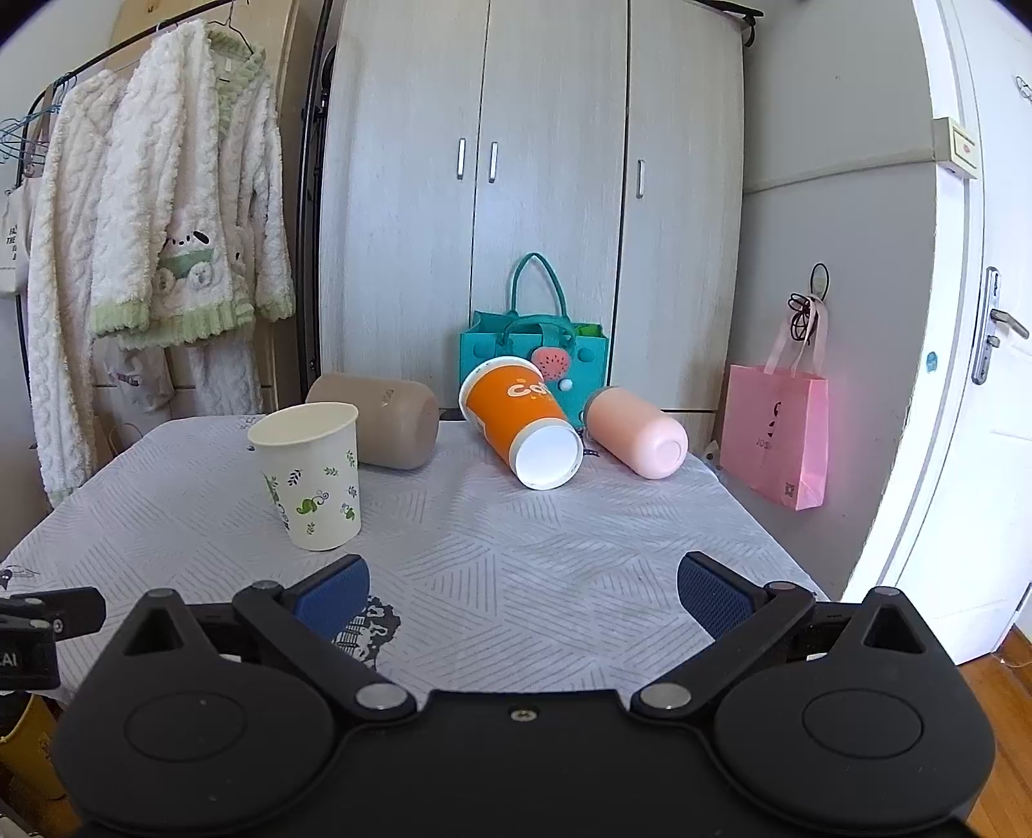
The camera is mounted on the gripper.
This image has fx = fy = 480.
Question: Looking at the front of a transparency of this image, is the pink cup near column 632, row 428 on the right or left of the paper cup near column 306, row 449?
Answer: Right.

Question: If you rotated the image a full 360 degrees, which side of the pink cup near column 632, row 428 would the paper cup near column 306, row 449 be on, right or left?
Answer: Left.

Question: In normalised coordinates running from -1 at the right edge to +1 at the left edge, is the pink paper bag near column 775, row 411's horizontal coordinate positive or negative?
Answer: Negative.

